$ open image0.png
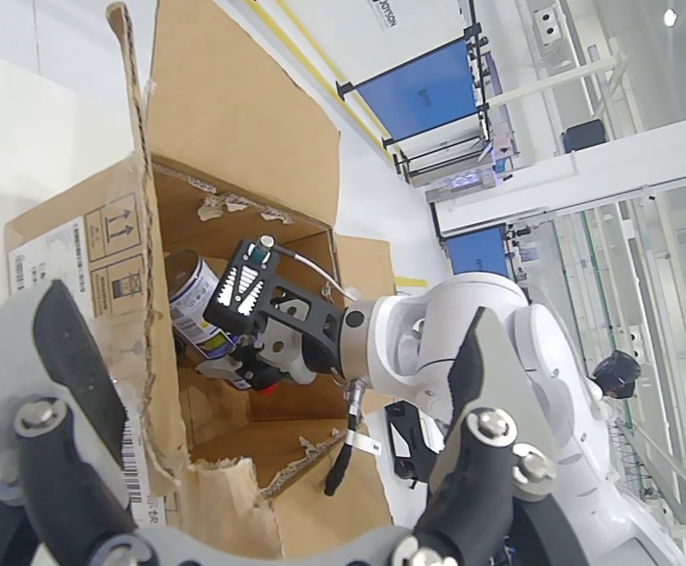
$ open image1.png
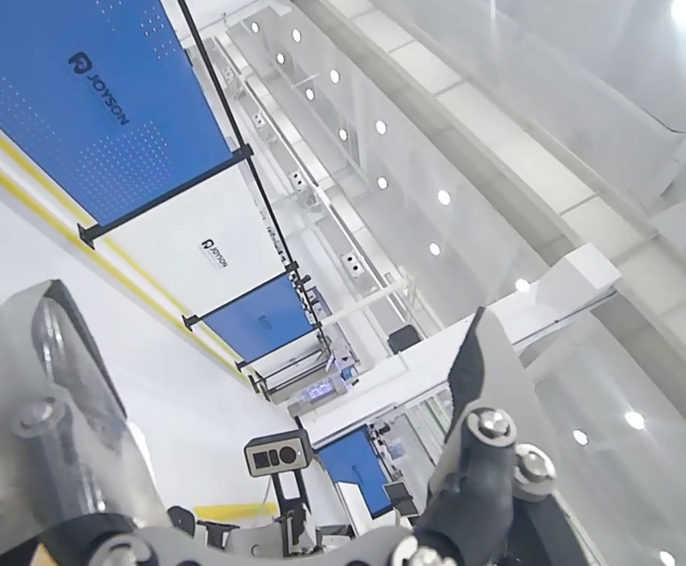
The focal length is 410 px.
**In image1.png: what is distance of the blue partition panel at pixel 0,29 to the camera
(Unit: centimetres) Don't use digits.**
one hundred forty-two centimetres

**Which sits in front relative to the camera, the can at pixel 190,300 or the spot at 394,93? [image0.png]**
the can at pixel 190,300

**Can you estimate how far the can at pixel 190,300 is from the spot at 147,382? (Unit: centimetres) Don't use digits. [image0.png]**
thirteen centimetres

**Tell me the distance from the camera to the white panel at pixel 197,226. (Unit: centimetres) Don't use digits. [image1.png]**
two hundred seventy-six centimetres

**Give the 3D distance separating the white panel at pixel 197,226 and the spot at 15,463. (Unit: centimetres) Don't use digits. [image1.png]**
two hundred eighty-nine centimetres

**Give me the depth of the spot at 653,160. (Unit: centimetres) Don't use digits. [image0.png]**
four hundred eighty-seven centimetres

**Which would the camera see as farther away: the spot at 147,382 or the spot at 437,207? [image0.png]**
the spot at 437,207

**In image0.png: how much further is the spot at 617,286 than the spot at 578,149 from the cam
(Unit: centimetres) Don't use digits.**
eighty centimetres

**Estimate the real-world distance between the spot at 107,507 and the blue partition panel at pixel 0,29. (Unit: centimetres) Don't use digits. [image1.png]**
two hundred eighteen centimetres

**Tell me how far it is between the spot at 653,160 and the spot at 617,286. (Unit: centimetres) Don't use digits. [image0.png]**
one hundred eighty-two centimetres

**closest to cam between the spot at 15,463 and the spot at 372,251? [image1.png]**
the spot at 15,463

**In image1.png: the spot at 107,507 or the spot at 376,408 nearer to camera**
the spot at 107,507

